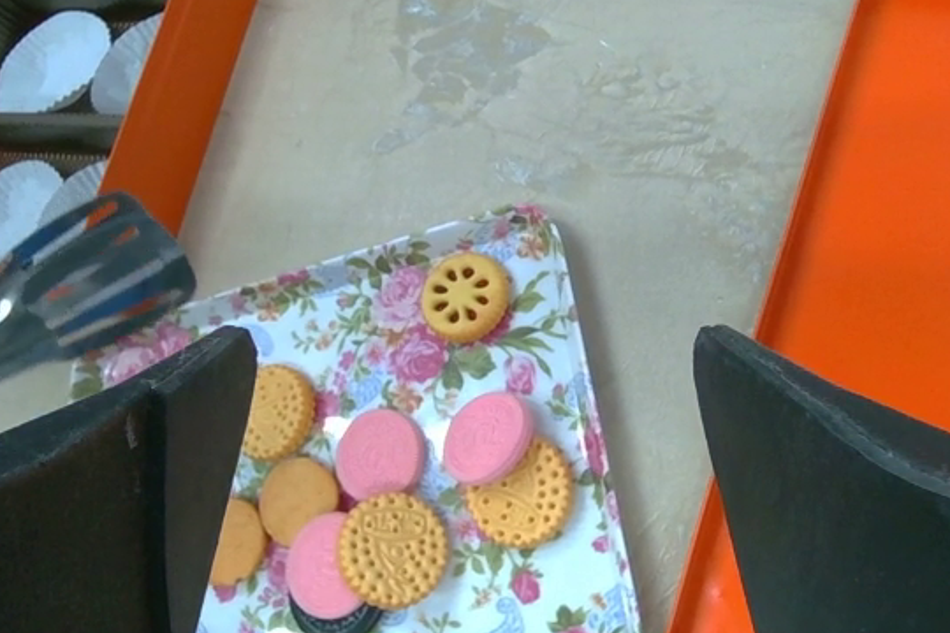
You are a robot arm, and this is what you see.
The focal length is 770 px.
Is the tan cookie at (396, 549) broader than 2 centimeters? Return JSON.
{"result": true}

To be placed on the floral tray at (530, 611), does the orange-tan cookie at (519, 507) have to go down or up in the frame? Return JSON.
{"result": "down"}

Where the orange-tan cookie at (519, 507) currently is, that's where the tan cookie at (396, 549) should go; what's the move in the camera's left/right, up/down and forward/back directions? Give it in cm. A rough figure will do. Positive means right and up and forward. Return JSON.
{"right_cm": 5, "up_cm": 2, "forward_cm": 0}

